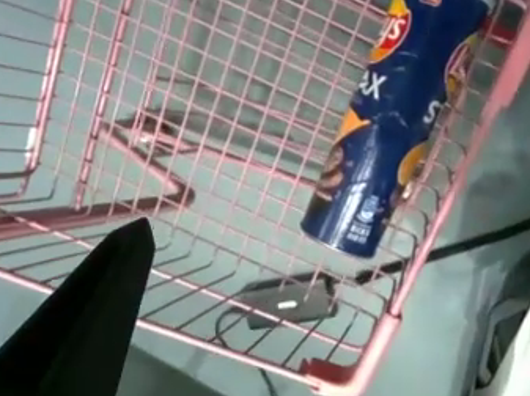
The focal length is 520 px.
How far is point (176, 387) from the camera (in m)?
1.187
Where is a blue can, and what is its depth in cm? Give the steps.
Position in the image: (439, 10)
Opposite edges: (354, 93), (433, 125)
Size in the image = sqrt((433 - 354)^2 + (125 - 93)^2) = 85 px
Physical size ≈ 6.2 cm
Depth = focal length * physical size / size in the image = 520 * 6.2 / 85 = 37.9 cm
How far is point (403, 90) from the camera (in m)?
0.370
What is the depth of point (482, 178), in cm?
99.4
